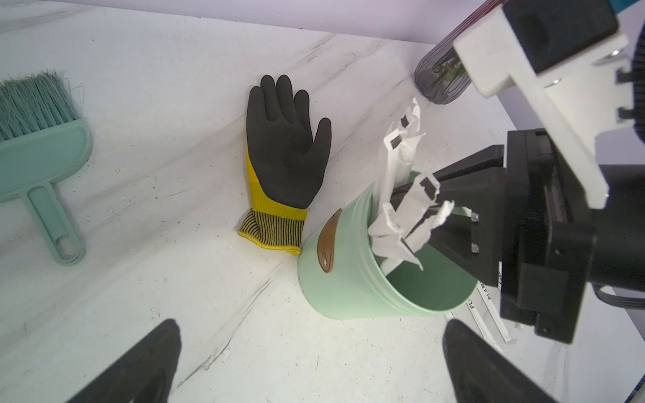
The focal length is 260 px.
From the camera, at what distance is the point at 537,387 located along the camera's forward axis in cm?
7.1

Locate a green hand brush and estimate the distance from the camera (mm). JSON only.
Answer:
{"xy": [14, 148], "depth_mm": 239}

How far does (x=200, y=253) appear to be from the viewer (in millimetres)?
281

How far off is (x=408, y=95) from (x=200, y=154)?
405 millimetres

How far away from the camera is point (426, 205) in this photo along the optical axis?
0.163 m

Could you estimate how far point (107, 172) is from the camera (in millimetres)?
271

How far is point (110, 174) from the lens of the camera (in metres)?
0.271

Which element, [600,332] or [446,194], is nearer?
[446,194]

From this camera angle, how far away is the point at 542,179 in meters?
0.139

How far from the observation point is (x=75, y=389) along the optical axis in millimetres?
213

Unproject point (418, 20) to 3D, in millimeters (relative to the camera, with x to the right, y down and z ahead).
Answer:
(212, -375, 570)

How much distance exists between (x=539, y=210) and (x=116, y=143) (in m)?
0.374

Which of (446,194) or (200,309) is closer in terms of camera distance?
(446,194)

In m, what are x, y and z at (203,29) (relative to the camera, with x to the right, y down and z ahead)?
(-0.180, -0.244, 0.380)

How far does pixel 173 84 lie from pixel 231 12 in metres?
0.180

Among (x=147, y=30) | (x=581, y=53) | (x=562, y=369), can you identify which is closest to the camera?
(x=581, y=53)

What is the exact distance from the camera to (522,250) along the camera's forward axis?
0.133 metres

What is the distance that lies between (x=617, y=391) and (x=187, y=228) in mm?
683

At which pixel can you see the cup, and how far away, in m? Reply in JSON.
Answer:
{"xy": [347, 279], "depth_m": 0.214}
